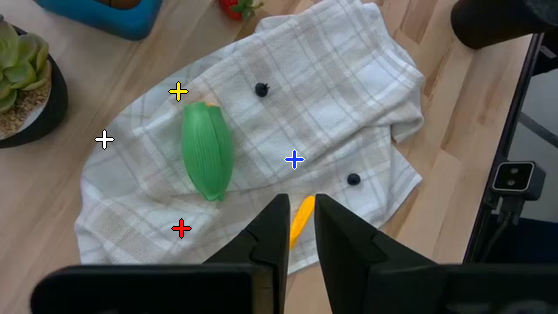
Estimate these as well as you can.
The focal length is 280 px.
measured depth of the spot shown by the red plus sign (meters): 0.250
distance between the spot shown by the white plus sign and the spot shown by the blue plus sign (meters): 0.187
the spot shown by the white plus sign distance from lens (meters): 0.263
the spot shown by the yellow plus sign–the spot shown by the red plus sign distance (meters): 0.131
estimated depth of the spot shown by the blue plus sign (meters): 0.310
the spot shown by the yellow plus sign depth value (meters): 0.277
